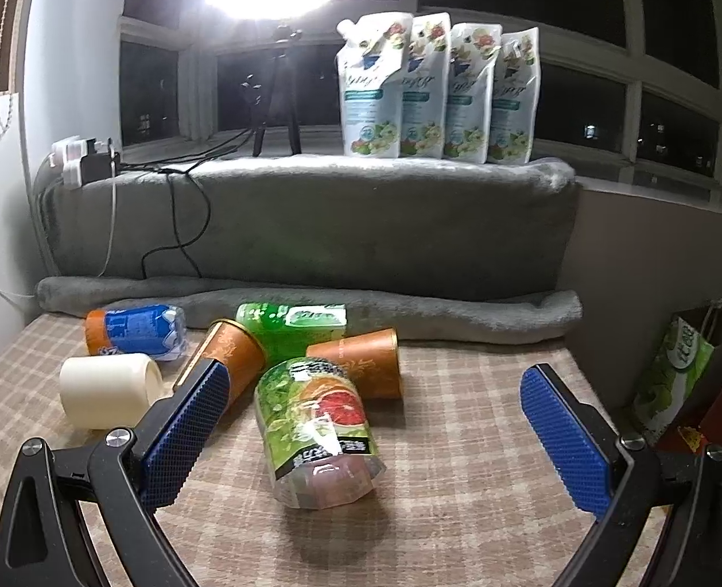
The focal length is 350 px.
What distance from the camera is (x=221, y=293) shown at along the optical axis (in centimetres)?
42.5

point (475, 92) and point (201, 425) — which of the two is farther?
point (475, 92)

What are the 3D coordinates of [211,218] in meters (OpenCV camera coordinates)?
(-0.189, -0.091, 0.410)

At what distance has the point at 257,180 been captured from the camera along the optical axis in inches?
15.27

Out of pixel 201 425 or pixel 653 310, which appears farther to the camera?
pixel 653 310

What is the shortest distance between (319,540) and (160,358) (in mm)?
267

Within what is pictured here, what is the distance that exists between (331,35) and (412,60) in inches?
27.54

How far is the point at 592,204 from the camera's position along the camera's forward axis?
1.219ft

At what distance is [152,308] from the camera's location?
0.35 meters

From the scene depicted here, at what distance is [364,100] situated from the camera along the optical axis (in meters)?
0.44

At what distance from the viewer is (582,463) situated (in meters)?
0.07

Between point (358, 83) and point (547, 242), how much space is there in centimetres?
34.0

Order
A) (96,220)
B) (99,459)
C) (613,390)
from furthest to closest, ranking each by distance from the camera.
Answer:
1. (613,390)
2. (96,220)
3. (99,459)

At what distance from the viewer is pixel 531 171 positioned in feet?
1.23

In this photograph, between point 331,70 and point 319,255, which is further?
point 331,70

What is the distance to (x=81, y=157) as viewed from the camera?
394mm

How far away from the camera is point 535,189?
0.37 metres

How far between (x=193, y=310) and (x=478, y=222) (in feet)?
1.21

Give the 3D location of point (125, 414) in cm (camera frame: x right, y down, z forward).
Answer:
(-20.9, 11.2, 25.2)

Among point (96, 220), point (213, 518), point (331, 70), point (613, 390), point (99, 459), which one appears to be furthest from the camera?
point (331, 70)

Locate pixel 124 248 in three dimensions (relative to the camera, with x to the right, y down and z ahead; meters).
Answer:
(-0.354, -0.059, 0.440)

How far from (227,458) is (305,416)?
0.370 ft

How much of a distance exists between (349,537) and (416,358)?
219 millimetres
